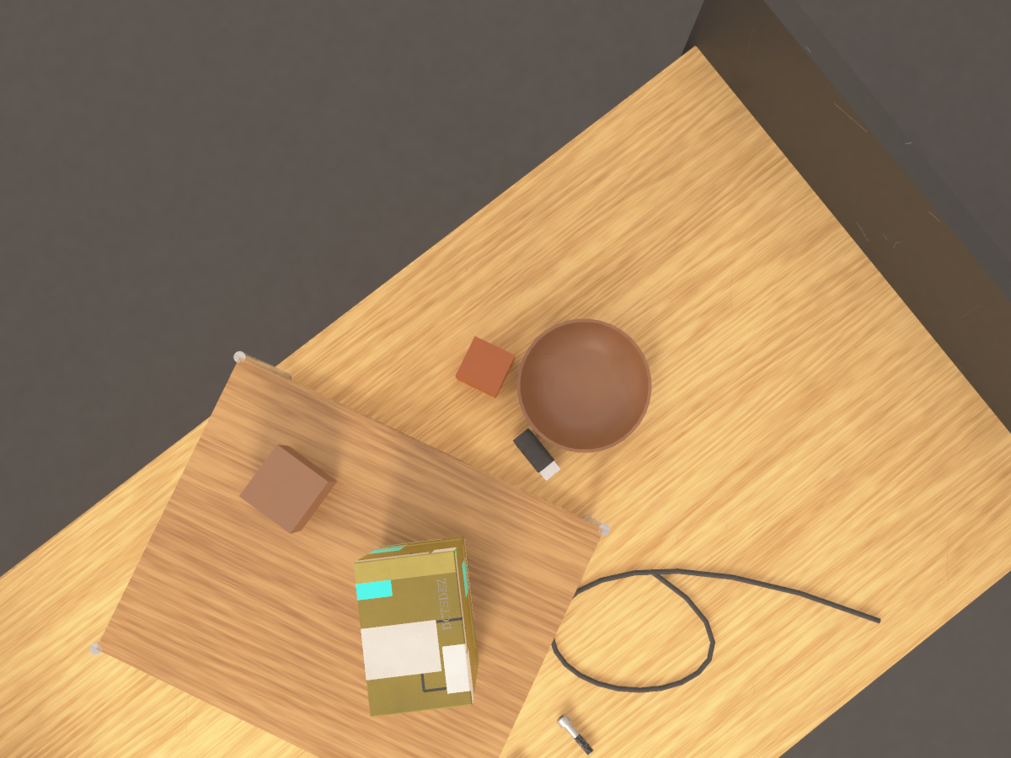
Does the cube located at 288,488 measure less than 0.1 meters from side to side? True or false?

true

Set the gripper width for the bowl located at 584,386: how wide is it? Roughly is fine.

Somewhere near 0.12 meters.

Tell me the width of the block located at 485,366 in the real world. Roughly is fine.

0.04 meters or so.

Work out how far the bowl located at 584,386 is from the camera's viewpoint. Roughly is fine.

Looks like 1.09 meters.

For the cube located at 288,488 and the block located at 485,366, whose distance to the camera is larger?

My answer is the block.

